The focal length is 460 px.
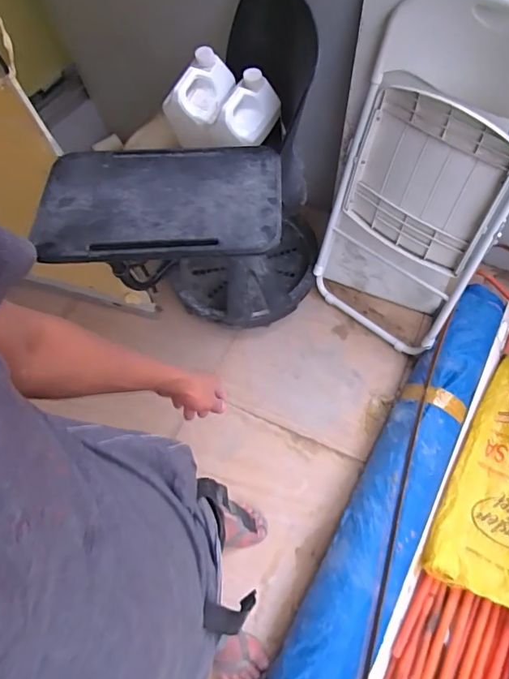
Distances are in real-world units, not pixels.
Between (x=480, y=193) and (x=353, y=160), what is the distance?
36.7 centimetres

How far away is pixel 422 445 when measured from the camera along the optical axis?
119.6 cm

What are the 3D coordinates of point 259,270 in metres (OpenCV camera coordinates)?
(0.028, -0.220, 1.397)

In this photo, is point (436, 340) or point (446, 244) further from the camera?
point (436, 340)

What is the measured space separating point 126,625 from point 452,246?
110.4 cm

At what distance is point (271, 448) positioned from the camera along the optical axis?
4.613 ft

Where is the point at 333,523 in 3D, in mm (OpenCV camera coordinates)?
(228, 488, 1270)

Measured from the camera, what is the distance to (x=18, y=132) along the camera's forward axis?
0.975 m

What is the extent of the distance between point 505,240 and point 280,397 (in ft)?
3.193

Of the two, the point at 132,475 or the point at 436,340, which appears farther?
the point at 436,340

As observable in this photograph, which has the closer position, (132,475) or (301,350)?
(132,475)

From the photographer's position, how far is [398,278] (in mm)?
1431

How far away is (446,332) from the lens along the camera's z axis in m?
1.283

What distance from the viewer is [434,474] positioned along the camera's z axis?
1196 mm

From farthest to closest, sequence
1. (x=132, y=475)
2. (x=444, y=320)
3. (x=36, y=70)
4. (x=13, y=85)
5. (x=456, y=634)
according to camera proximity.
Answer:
(x=36, y=70) > (x=444, y=320) > (x=456, y=634) > (x=13, y=85) > (x=132, y=475)

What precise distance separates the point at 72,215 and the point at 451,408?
1049 millimetres

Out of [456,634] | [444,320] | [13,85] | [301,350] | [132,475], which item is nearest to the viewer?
[132,475]

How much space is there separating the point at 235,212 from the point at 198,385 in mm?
401

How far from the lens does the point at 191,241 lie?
0.883 m

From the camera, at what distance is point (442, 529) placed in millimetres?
1162

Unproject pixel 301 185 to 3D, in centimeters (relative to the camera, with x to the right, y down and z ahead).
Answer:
(13.4, -42.0, 118.3)

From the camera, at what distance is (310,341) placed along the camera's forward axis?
149.5cm

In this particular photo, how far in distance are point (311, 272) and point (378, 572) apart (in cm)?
87.7
